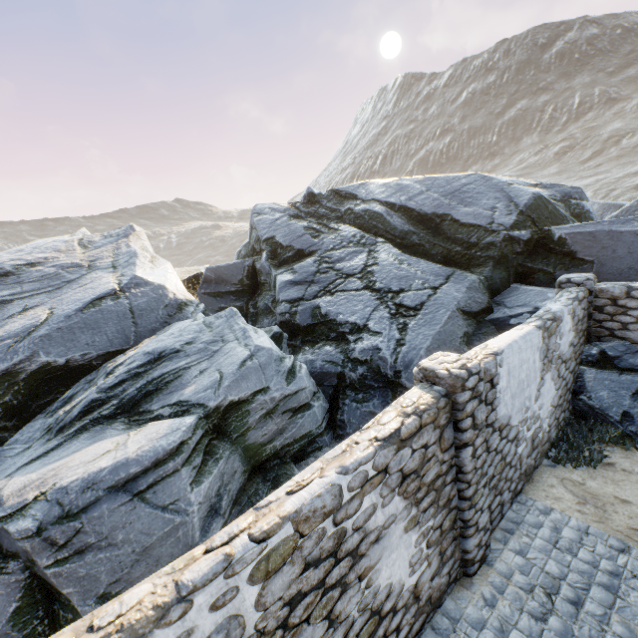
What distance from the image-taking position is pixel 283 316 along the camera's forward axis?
10.1m

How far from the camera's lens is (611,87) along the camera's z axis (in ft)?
184

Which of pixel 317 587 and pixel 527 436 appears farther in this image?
pixel 527 436

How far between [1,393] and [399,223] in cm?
1279

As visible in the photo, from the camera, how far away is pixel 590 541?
490 cm

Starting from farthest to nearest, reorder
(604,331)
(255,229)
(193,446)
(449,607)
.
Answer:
(255,229) → (604,331) → (193,446) → (449,607)

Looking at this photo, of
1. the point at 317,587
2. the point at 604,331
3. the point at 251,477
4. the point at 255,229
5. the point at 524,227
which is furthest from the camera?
the point at 255,229

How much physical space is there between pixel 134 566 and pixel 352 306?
7.04 meters

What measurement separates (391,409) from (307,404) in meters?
4.10

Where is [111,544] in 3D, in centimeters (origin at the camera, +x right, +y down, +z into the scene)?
(-308, 335, 473)

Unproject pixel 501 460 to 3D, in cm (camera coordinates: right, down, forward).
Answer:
(301, 232, 525)

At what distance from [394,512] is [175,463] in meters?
3.60

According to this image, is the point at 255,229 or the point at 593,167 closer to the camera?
the point at 255,229

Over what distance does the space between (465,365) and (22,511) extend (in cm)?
669

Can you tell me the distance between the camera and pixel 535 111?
62.4m

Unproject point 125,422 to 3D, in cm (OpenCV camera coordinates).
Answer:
(-405, 215, 666)

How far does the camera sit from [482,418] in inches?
172

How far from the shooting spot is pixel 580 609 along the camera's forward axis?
412 centimetres

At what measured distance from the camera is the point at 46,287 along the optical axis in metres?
11.2

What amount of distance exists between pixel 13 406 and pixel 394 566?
9937 mm

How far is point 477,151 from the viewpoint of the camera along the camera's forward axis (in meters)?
66.1

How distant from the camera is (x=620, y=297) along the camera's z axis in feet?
23.8

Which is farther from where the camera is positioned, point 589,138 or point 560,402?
point 589,138
